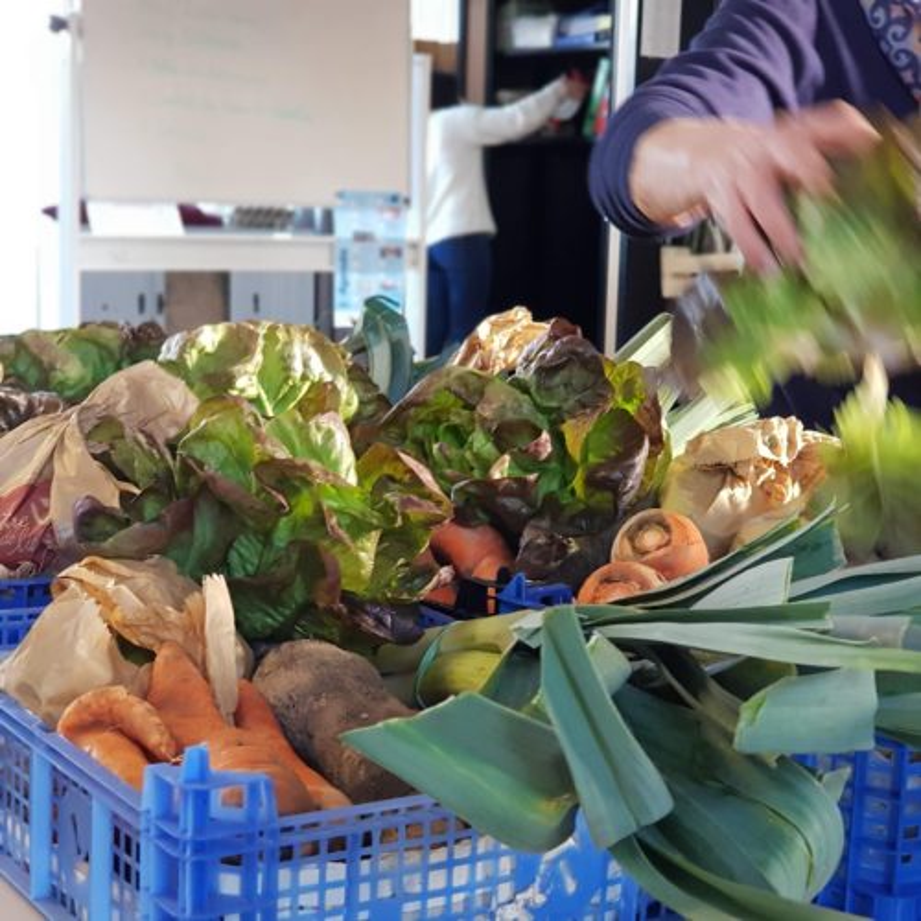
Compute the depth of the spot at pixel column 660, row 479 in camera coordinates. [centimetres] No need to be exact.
217 centimetres
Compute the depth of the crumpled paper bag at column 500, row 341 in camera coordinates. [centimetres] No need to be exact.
239 centimetres
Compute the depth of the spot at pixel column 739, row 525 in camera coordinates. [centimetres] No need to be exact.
210 centimetres
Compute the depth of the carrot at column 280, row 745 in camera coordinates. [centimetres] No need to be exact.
164 centimetres
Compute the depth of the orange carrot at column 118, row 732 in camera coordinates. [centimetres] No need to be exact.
160 centimetres
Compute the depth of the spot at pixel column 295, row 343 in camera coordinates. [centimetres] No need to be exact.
216 centimetres
